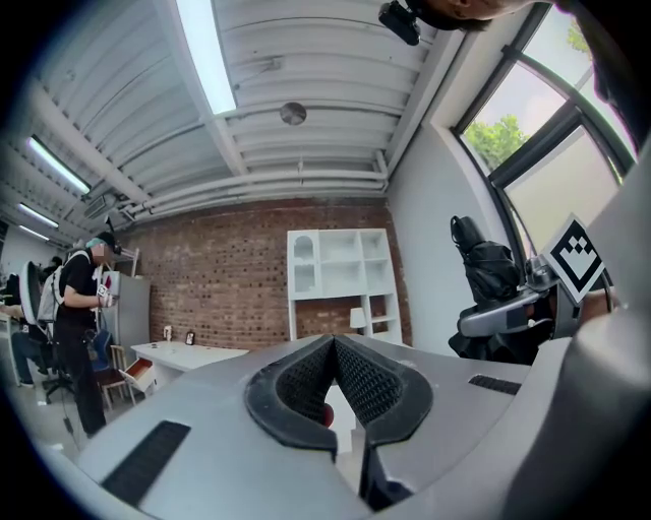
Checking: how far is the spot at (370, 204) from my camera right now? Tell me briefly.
The spot at (370, 204) lies at roughly 1928 millimetres from the camera.
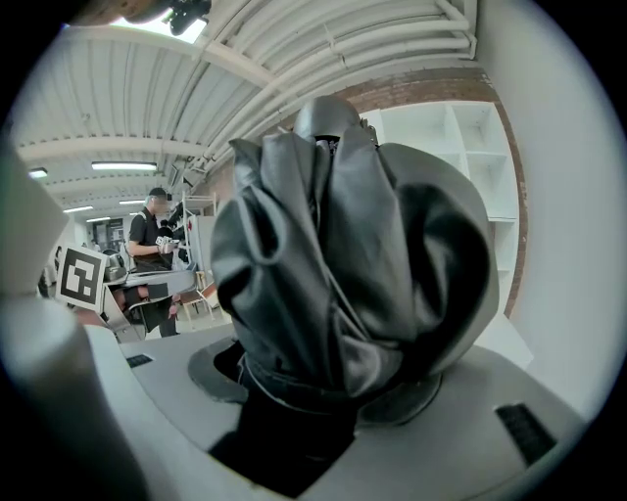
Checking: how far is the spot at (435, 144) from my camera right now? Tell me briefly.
The spot at (435, 144) lies at roughly 654 millimetres from the camera.
